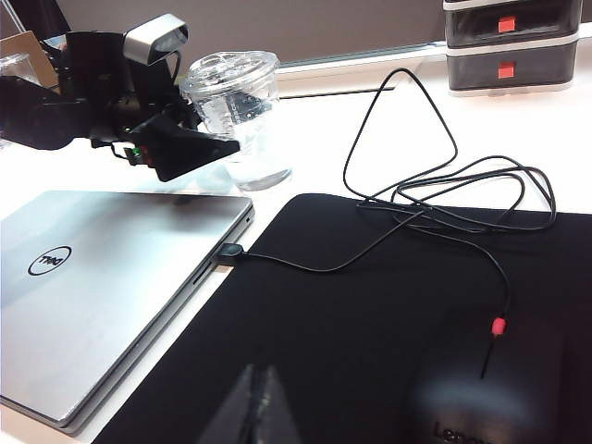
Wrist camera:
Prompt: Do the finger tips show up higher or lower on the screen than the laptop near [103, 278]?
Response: Lower.

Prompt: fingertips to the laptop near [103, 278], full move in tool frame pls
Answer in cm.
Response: Left 15.8cm, down 14.0cm, forward 20.4cm.

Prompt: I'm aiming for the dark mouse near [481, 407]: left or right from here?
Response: Right.

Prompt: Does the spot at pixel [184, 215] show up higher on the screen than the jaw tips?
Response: Yes.

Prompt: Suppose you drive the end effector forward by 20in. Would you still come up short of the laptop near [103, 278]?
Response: No.

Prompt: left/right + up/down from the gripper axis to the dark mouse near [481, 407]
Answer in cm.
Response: Right 8.2cm, down 7.5cm.

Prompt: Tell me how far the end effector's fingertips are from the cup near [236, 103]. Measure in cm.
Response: 32.3cm.

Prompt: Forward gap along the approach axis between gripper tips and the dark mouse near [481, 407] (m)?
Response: 0.048m.

